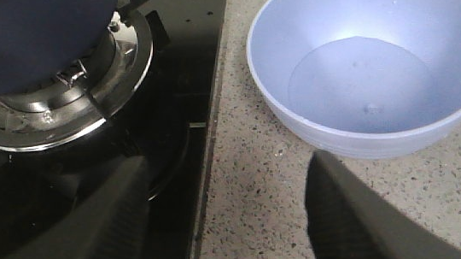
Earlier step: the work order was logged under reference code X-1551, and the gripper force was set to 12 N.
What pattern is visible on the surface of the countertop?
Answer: Fine speckles
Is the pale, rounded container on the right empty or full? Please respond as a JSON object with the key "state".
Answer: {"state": "empty"}
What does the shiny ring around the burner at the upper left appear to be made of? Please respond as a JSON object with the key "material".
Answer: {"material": "metal"}
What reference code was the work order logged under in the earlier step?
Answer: X-1551
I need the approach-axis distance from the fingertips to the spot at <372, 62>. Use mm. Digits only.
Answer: 209
